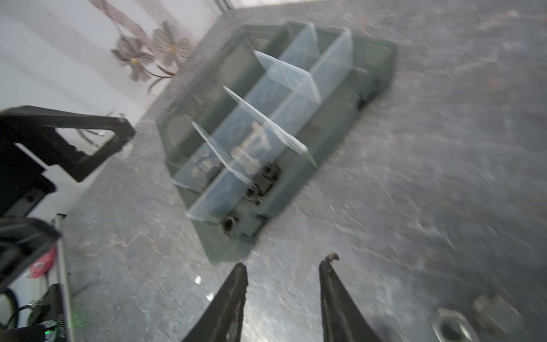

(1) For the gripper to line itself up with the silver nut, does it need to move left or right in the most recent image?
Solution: right
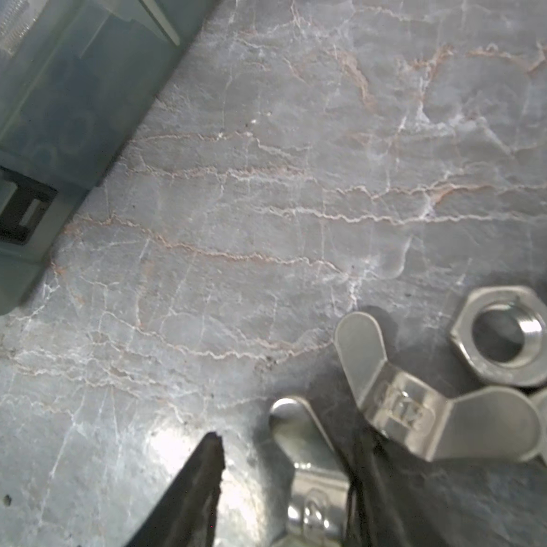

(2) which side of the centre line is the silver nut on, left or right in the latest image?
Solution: right
